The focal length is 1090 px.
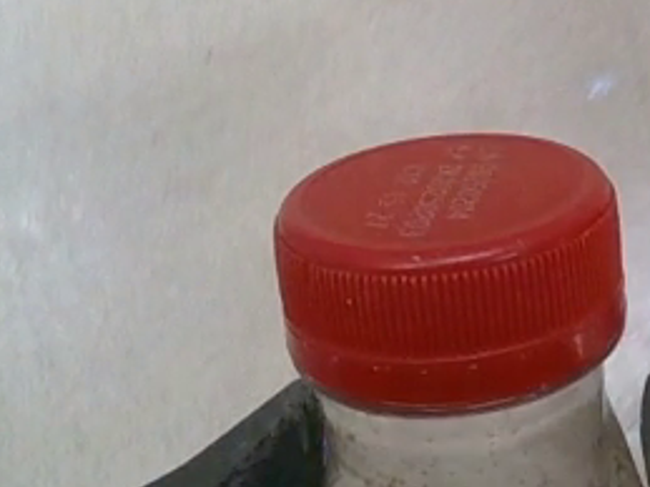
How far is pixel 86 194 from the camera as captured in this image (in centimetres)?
23.6

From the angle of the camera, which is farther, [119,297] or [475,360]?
[119,297]

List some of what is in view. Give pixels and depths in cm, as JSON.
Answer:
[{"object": "red-capped bottle", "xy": [450, 272], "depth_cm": 11.1}]

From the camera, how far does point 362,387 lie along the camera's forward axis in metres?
0.121

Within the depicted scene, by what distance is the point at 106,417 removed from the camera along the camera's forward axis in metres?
0.241

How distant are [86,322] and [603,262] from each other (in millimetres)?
145

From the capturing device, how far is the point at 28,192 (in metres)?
0.236

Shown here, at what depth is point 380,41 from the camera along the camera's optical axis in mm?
233

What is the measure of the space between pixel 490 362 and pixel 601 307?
0.049 feet

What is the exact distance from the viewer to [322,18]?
232 millimetres

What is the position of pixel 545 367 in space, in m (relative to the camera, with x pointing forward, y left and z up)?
(0.117, -0.024, -0.014)

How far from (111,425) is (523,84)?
113 mm

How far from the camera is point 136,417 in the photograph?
241mm

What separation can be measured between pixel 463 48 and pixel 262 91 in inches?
1.71

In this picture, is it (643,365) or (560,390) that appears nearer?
(560,390)

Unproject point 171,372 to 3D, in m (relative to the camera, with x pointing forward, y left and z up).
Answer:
(0.240, 0.030, -0.027)

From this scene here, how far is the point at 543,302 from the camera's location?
113 mm
